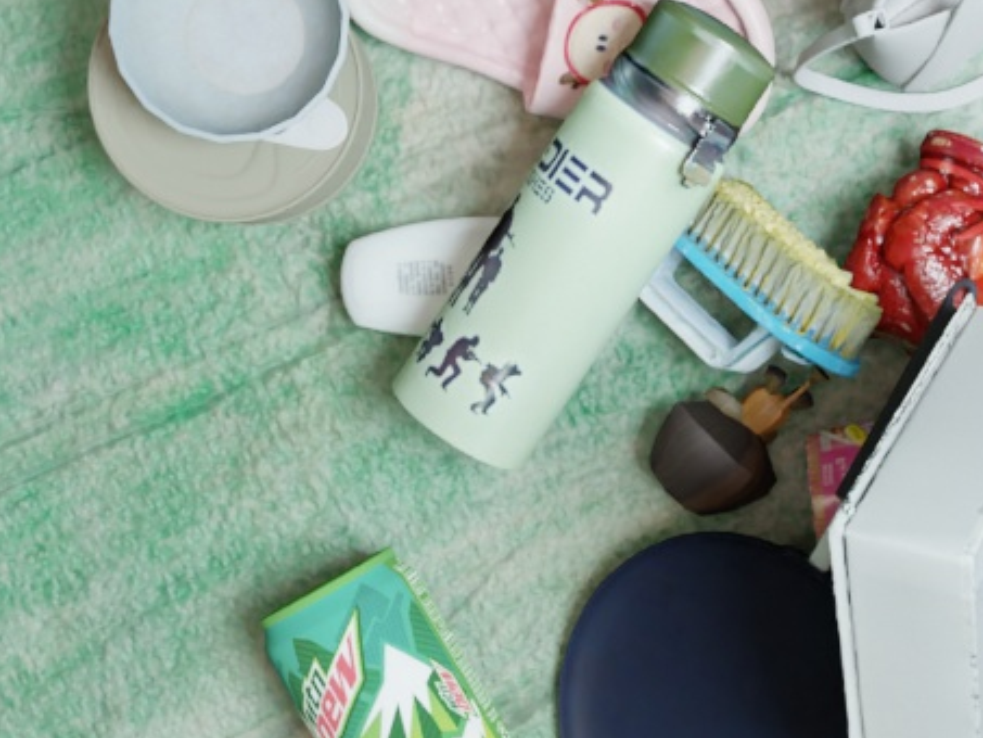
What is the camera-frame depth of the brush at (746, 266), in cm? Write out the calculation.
Edges: (689, 225), (854, 374)
True size across the line of sight: about 10.8 cm
Apparent size = sqrt((854 - 689)^2 + (374 - 225)^2) = 222 px
Focal length: about 1990 px
Distance from the camera = focal length * true size / apparent size = 1990 * 10.8 / 222 = 96.8 cm
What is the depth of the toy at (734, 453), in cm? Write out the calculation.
Edges: (772, 366), (701, 516)
True size across the line of sight: about 8.3 cm
Apparent size = sqrt((772 - 701)^2 + (516 - 366)^2) = 166 px
Distance from the camera = focal length * true size / apparent size = 1990 * 8.3 / 166 = 99.5 cm
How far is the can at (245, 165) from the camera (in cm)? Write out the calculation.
Edges: (86, 96), (379, 112)
True size across the line of sight: about 14.3 cm
Apparent size = sqrt((379 - 86)^2 + (112 - 96)^2) = 293 px
Distance from the camera = focal length * true size / apparent size = 1990 * 14.3 / 293 = 97.1 cm
